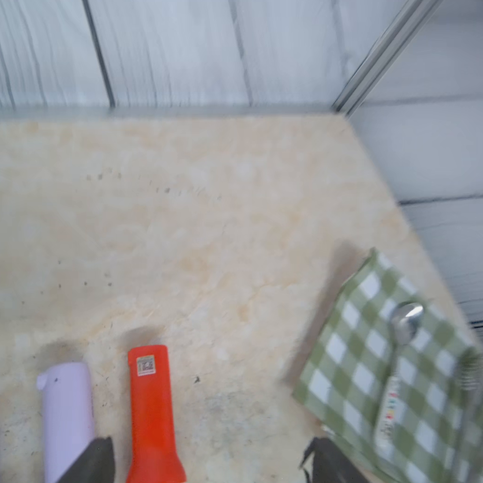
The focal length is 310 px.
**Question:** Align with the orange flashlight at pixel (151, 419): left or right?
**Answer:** left

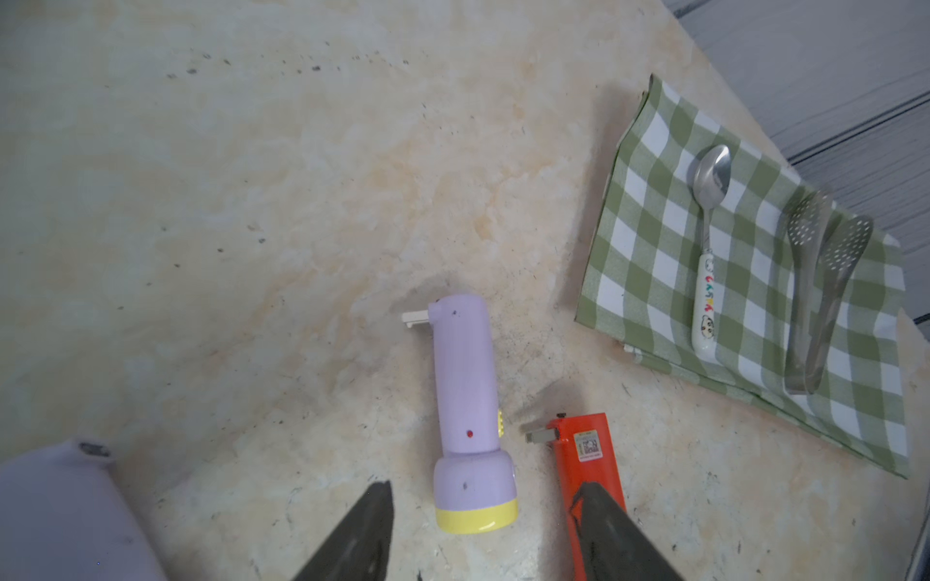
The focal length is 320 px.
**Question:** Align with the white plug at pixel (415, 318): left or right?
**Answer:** left

